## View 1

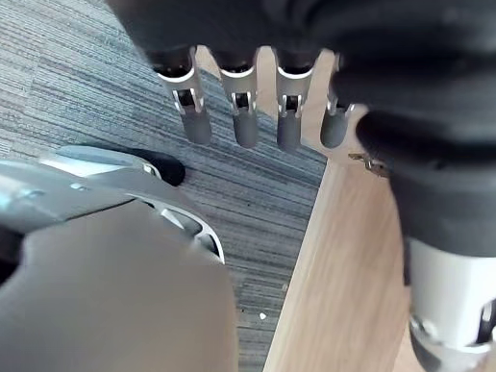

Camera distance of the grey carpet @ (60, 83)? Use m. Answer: Approximately 0.545 m.
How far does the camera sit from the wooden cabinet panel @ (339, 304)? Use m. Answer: That's 0.680 m.
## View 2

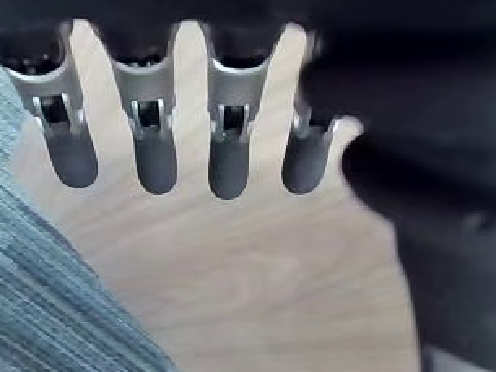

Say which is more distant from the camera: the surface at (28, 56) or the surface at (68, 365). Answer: The surface at (68, 365) sits farther back.
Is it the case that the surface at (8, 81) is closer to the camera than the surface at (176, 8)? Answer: Nope.
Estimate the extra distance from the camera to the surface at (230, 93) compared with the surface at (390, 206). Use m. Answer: 0.096 m.
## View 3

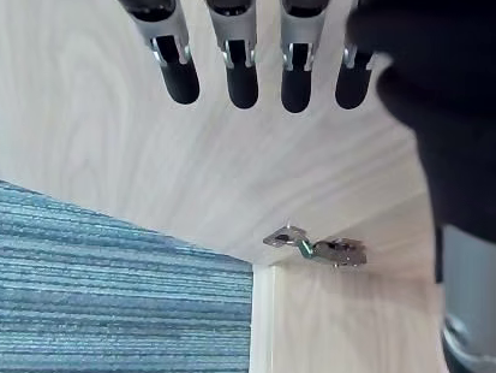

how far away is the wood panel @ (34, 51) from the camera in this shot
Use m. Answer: Looks like 0.203 m.
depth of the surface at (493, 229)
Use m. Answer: Looks like 0.049 m.
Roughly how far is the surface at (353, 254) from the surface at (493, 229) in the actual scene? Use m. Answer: About 0.333 m, straight-line.
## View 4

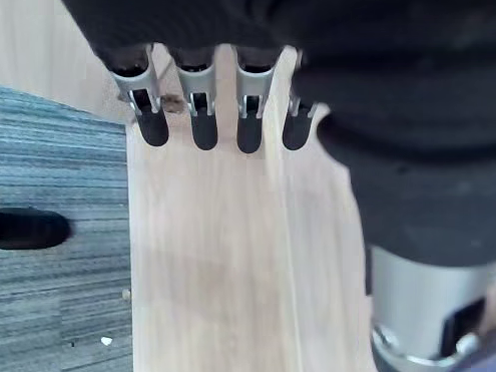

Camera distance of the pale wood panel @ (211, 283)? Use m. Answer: The camera is 0.600 m from the pale wood panel @ (211, 283).
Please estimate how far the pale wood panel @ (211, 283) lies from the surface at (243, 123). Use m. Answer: Somewhere around 0.490 m.
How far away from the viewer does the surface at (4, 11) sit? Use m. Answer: The depth is 0.343 m.
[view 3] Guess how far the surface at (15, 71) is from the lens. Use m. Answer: It's roughly 0.224 m from the lens.
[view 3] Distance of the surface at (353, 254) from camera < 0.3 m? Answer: Nope.
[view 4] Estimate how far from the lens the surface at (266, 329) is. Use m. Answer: Estimated at 0.649 m.
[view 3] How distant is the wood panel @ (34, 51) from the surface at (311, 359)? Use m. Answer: About 0.391 m, straight-line.
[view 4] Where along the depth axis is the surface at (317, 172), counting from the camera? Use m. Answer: Roughly 0.250 m from the viewpoint.
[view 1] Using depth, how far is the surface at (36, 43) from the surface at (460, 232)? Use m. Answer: I get 0.662 m.
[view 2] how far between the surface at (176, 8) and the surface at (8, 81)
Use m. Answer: Roughly 0.643 m in a straight line.
